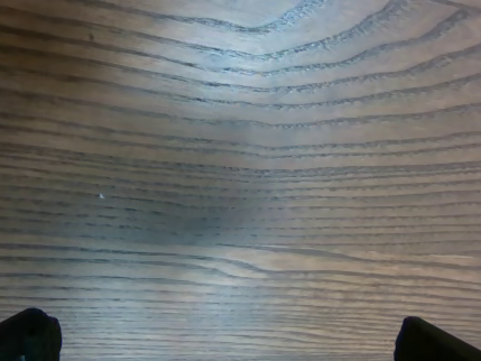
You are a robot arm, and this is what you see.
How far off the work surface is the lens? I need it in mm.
~152 millimetres
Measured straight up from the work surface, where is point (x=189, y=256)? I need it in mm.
~0 millimetres
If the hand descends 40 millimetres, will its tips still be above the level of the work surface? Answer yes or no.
yes
